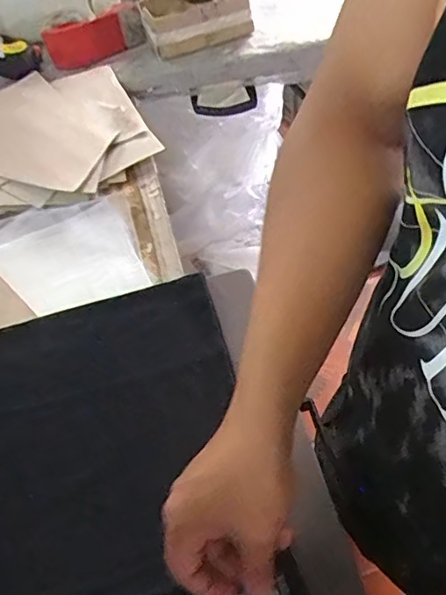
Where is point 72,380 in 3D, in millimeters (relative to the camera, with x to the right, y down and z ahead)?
(-133, 78, 492)

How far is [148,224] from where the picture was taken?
803 millimetres

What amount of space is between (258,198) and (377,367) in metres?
1.01

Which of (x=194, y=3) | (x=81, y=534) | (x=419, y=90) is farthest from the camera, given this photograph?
(x=194, y=3)

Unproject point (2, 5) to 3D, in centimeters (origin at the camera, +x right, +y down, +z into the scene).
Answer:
(-34.7, -46.4, 95.6)

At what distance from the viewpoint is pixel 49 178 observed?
81.8 cm

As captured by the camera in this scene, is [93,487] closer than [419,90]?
No

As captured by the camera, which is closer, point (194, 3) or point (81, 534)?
point (81, 534)

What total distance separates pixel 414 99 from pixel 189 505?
25.8cm

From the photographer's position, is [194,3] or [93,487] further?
[194,3]

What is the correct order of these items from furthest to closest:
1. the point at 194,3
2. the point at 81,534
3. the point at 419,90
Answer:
1. the point at 194,3
2. the point at 81,534
3. the point at 419,90

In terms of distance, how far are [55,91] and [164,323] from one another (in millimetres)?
604

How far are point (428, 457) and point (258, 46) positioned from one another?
84.0 cm

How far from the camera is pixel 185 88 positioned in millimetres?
993

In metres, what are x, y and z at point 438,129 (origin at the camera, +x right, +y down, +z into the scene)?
(0.096, -0.074, 0.232)

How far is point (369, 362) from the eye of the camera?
382 millimetres

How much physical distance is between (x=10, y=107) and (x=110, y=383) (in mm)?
611

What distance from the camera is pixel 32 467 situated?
45.2 centimetres

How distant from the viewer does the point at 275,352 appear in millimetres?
329

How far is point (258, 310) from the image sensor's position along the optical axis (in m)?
0.34

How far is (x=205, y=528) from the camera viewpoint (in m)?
0.32

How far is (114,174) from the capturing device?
2.747 ft

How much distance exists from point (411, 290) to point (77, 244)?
1.822 feet
